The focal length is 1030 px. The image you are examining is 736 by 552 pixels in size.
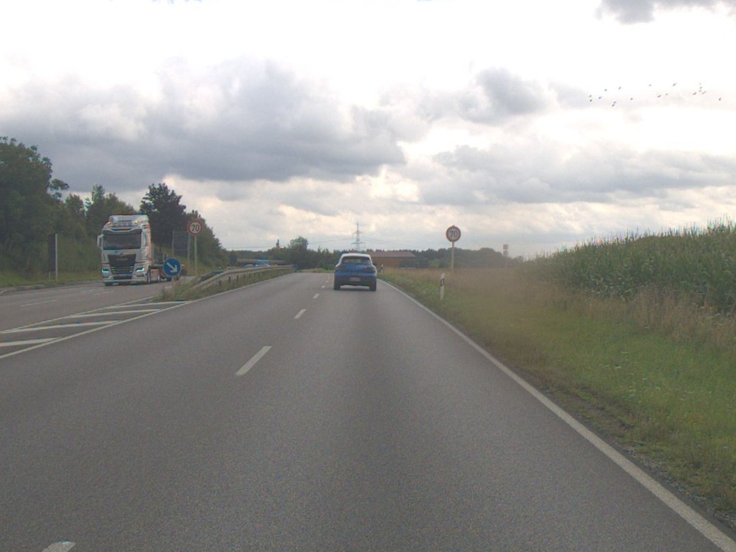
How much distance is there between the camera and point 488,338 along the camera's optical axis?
748 inches

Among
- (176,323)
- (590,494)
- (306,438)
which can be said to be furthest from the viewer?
(176,323)

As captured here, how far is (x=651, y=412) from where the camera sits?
10.6 meters

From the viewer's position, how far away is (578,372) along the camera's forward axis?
13.9 metres

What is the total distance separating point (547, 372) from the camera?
14.1 metres

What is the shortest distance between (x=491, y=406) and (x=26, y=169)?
68.4 meters

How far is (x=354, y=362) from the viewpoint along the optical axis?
15.0 meters

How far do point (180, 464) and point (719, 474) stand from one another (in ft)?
12.8

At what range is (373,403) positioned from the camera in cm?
1090

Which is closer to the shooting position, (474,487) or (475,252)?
(474,487)

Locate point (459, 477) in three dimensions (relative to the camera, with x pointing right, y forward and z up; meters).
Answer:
(0.65, 7.28, -1.35)

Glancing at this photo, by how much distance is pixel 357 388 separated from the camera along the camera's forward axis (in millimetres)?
12150

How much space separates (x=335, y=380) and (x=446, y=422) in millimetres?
3388

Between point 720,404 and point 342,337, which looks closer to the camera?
point 720,404

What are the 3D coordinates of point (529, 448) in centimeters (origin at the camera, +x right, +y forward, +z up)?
(131, 835, -133)

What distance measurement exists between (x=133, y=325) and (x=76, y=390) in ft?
35.6

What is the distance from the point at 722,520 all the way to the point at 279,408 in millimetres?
5289

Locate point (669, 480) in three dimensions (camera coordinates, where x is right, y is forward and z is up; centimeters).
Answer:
(212, 722, -137)

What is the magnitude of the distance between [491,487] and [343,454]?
4.78 feet

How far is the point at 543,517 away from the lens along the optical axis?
20.2 feet

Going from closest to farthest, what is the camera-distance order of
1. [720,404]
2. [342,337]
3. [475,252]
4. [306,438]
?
[306,438]
[720,404]
[342,337]
[475,252]

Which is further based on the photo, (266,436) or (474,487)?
(266,436)

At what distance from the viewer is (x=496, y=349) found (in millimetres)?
17764
